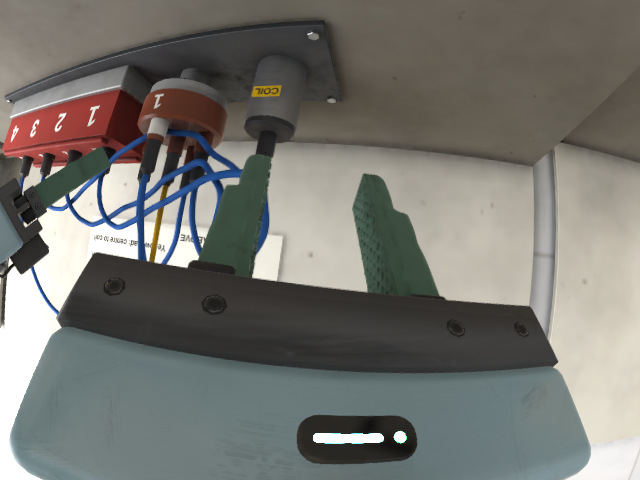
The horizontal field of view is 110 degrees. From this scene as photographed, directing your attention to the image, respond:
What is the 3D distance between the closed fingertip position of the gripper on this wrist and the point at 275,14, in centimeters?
21.9

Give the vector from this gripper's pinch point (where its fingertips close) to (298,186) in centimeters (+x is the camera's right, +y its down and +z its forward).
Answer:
(-3.3, -6.4, 40.5)

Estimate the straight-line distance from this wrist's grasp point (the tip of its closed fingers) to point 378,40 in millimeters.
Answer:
223

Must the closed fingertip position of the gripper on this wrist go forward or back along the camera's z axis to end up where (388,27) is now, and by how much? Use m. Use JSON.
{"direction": "forward", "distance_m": 0.111}

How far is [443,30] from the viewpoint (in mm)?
249

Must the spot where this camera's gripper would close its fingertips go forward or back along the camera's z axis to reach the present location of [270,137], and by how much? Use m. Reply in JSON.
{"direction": "forward", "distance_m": 0.173}

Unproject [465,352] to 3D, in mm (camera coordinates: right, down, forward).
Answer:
(30, 23, 62)

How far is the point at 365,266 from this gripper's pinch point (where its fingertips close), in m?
0.049

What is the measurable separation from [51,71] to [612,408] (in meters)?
1.102

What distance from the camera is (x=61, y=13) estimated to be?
224mm

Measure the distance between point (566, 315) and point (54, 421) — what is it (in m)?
0.622

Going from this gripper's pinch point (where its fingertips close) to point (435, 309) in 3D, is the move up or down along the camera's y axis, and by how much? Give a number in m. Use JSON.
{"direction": "down", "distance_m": 0.042}

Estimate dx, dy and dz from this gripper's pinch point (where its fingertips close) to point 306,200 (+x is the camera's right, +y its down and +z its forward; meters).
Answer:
(-0.020, -0.040, 0.399)

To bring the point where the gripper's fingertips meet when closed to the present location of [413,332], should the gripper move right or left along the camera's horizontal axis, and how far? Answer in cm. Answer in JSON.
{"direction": "right", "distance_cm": 2.2}

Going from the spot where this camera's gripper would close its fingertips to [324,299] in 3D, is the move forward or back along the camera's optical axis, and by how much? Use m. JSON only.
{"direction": "back", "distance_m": 0.084}

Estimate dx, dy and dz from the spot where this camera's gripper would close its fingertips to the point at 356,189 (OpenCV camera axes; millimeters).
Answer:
(63, -57, 387)

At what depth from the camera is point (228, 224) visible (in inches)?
3.84

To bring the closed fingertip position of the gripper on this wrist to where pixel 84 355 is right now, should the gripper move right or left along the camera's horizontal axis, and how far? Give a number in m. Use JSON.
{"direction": "left", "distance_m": 0.036}

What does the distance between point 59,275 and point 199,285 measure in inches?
33.16

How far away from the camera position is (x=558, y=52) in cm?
22.6
